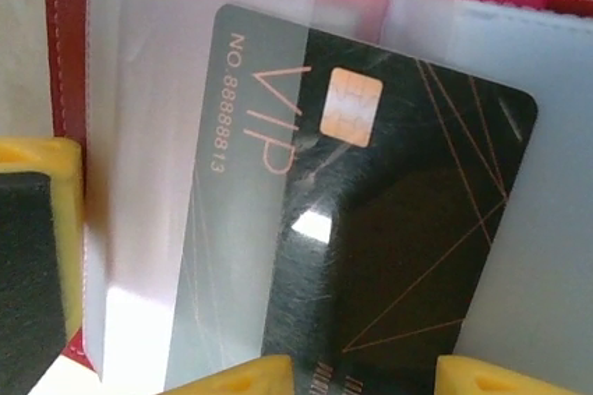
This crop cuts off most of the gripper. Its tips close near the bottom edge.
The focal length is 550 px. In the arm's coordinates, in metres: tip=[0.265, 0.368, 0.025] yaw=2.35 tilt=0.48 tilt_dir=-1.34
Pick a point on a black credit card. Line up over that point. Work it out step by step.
Black credit card: at (389, 239)
Where the gripper would land: (381, 361)
Error right in the image ≈ 0.002 m
Error up in the image ≈ 0.023 m
Image right, in the arm's axes = (cos(yaw), sin(yaw)) = (cos(2.35), sin(2.35)) = (-0.703, 0.711)
Image up, in the arm's axes = (-sin(yaw), cos(yaw)) = (-0.711, -0.703)
Move = error right × image right + error up × image up = 0.002 × (-0.703, 0.711) + 0.023 × (-0.711, -0.703) = (-0.018, -0.015) m
New position = tip + move = (0.265, 0.368) + (-0.018, -0.015) = (0.247, 0.353) m
Distance to move = √((-0.018)² + (-0.015)²) = 0.023 m
Lined up before moving (within 0.02 m)? 0.023 ≥ 0.02, so no
